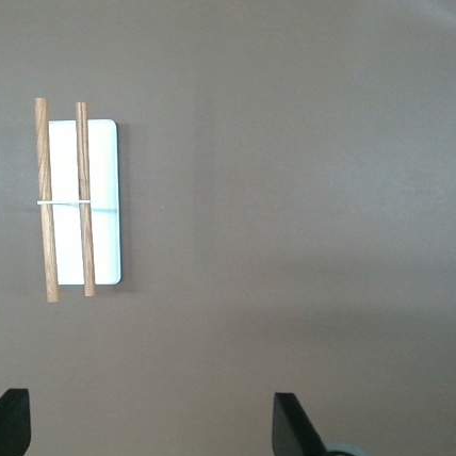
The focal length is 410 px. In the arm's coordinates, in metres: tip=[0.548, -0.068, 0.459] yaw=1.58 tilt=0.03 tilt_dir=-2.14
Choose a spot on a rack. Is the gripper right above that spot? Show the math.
Rack: pixel (80, 201)
Spot straight below the gripper: (179, 279)
Error right in the image ≈ -0.119 m
Error up in the image ≈ 0.111 m
Image right, in the arm's axes = (cos(yaw), sin(yaw)) = (cos(1.58), sin(1.58)) = (-0.009, 1.000)
Image up, in the arm's axes = (-sin(yaw), cos(yaw)) = (-1.000, -0.009)
Move = error right · image right + error up · image up = -0.119 · (-0.009, 1.000) + 0.111 · (-1.000, -0.009) = (-0.110, -0.120) m
New position = tip + move = (0.548, -0.068) + (-0.110, -0.120) = (0.438, -0.188) m
Length of the move = √((-0.110)² + (-0.120)²) = 0.163 m
Lined up (within 0.02 m)? 0.163 ≥ 0.02, so no
